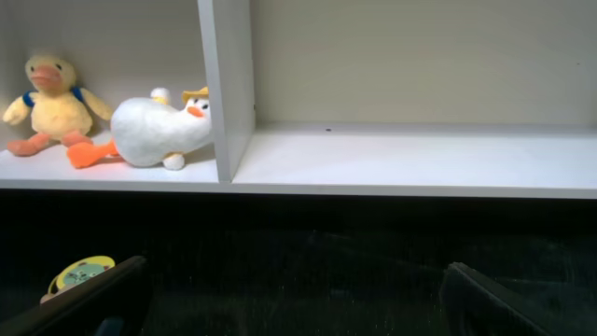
Query: Suppose the yellow plush duck at <61, 118> was accidentally set down in the white plush duck at <159, 132>'s spot. To return it, should it go left or right in this view?
a) left
b) right
Result: a
Query: Which side edge, right or left, would the white plush duck at <159, 132> leave the frame through if it took the shortest horizontal path out?
a) left
b) right
Result: a
